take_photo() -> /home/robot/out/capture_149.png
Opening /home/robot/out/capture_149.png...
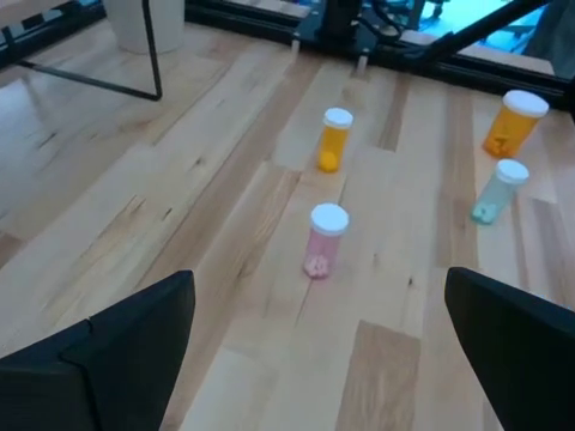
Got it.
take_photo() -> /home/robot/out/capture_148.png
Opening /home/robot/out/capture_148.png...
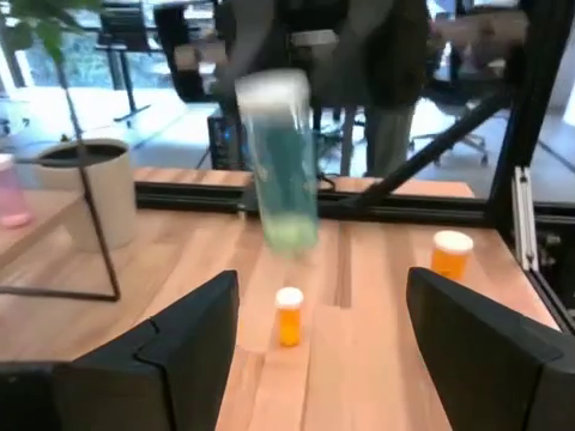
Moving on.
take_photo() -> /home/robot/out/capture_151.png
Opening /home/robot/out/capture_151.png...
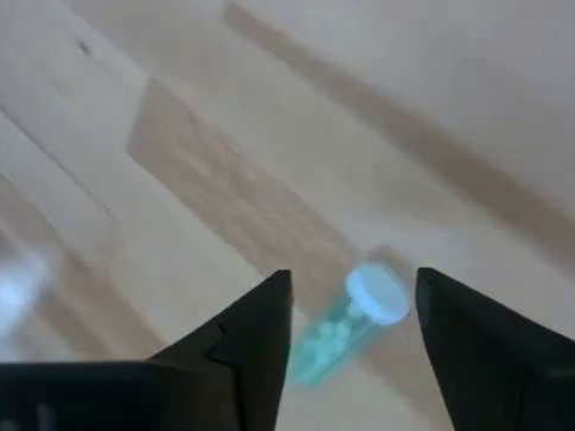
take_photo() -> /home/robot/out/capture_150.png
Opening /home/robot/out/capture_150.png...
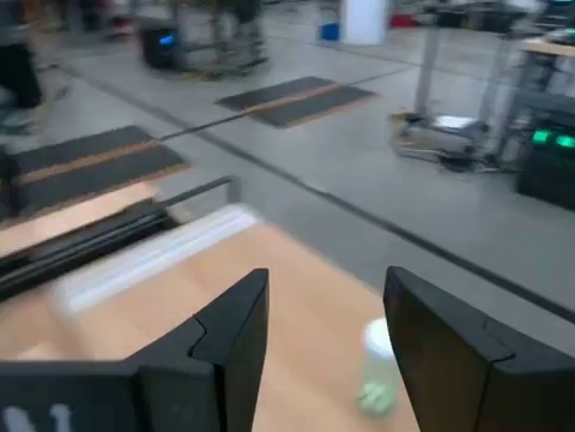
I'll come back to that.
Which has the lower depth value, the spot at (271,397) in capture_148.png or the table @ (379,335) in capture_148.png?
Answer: spot at (271,397) in capture_148.png
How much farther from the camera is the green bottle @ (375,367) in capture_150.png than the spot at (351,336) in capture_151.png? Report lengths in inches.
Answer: 2
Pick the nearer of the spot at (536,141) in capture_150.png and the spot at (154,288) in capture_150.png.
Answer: spot at (154,288) in capture_150.png
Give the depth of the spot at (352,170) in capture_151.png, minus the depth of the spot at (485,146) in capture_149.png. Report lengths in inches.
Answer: -12
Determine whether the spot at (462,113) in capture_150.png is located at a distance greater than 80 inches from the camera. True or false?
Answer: True.
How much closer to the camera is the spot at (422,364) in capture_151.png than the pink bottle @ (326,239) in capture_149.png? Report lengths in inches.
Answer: 4
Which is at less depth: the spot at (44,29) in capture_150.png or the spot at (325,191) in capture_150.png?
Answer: spot at (325,191) in capture_150.png
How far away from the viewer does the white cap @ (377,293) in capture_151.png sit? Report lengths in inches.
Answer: 6
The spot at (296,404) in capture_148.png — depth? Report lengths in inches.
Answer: 14
